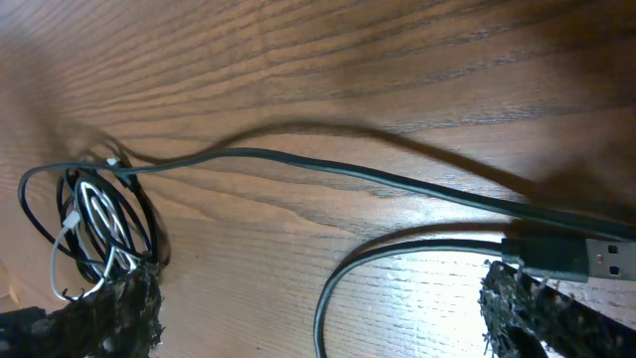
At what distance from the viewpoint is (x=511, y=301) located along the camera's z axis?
75 millimetres

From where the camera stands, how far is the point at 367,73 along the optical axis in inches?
4.93

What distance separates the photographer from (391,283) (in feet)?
0.487

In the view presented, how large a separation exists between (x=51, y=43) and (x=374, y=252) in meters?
0.316

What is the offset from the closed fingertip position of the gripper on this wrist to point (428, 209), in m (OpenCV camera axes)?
(0.045, -0.022, 0.033)

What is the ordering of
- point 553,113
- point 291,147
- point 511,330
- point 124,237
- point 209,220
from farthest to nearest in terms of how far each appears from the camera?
1. point 124,237
2. point 209,220
3. point 291,147
4. point 553,113
5. point 511,330

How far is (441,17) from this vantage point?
10.5 cm

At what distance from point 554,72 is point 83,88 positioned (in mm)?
312

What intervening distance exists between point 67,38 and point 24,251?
1.701ft

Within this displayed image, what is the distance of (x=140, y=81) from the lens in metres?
0.213

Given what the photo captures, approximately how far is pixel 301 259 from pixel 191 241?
0.341 feet

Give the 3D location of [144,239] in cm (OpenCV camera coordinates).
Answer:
(-14.2, 5.2, 26.8)

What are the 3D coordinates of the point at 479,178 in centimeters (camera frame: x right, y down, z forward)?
(5.8, 0.0, 11.4)

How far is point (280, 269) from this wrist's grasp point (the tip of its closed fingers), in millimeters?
99

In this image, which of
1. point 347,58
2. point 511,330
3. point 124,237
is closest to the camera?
point 511,330

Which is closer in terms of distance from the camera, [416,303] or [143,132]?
[416,303]

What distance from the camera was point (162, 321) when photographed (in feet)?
1.035

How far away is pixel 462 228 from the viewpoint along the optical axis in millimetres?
122

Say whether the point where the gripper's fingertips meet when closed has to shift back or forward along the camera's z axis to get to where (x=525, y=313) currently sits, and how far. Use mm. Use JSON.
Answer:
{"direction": "back", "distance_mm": 25}

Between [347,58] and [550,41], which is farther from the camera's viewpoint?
[347,58]

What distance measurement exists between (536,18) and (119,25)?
0.230 metres

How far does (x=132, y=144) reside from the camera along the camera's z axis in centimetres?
24.5

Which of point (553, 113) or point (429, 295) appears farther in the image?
point (429, 295)

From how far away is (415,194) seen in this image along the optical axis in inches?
5.08

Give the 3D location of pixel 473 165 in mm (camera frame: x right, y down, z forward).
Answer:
(56, -4, 114)

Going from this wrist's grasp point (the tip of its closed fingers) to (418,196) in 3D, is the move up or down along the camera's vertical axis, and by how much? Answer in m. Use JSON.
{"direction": "up", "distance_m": 0.027}

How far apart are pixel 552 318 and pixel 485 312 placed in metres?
0.018
